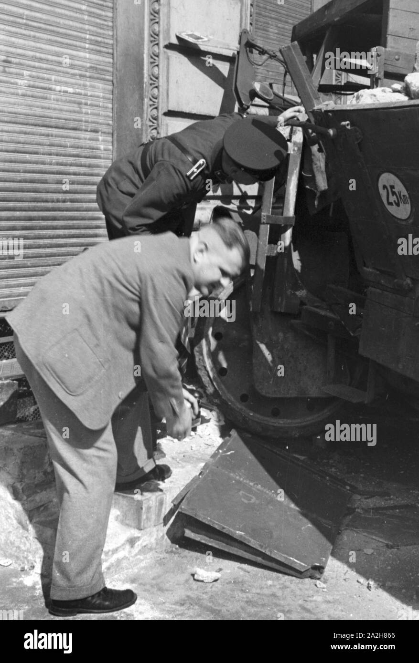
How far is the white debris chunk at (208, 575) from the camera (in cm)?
323.0
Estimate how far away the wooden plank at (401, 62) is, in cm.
409.8
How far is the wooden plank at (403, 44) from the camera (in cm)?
409.8
